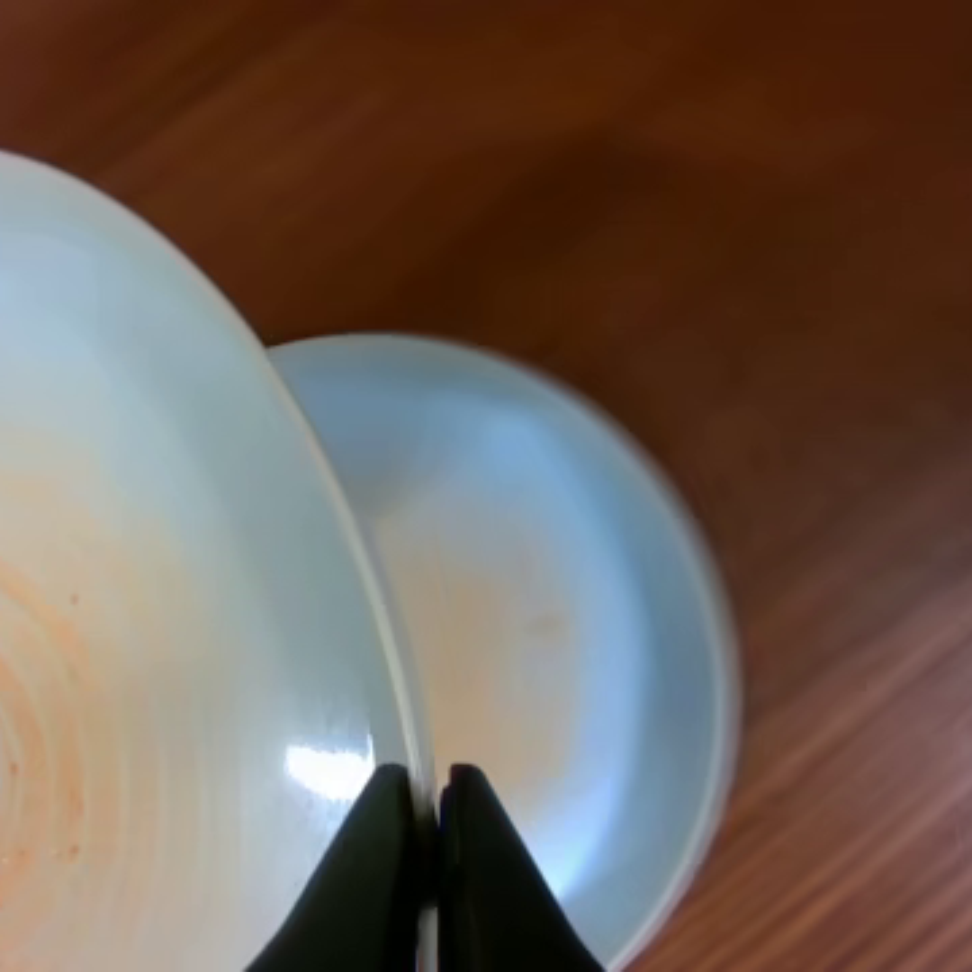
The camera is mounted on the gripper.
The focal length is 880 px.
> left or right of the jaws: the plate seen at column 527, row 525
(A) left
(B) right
B
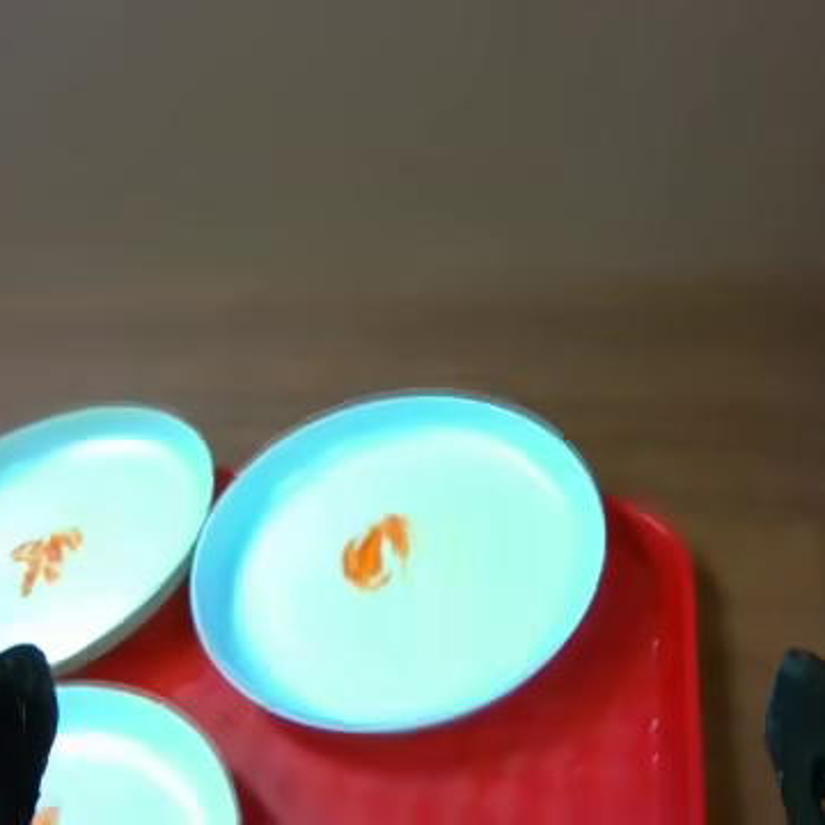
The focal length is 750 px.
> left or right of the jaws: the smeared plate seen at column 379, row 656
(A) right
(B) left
B
